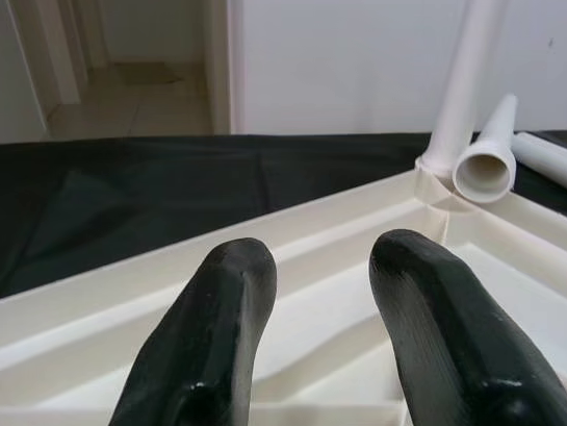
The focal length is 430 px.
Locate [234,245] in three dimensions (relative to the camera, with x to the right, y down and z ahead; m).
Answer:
(-0.011, 0.007, 0.093)

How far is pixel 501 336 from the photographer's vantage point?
0.060 metres

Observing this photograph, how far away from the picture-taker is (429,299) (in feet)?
0.226

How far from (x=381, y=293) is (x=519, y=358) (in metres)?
0.038

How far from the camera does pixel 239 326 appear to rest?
6.6 cm

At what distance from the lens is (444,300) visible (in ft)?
0.218

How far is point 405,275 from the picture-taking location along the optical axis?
0.260 ft

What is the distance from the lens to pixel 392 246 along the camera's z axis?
90mm

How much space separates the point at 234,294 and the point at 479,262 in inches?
11.32

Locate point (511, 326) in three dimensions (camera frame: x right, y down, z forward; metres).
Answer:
(0.034, 0.017, 0.063)

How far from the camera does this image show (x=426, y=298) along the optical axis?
2.75 inches

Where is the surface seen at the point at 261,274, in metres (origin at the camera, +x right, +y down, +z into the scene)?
(-0.005, 0.013, 0.089)

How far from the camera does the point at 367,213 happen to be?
1.102ft

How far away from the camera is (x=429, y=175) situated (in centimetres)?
35.9
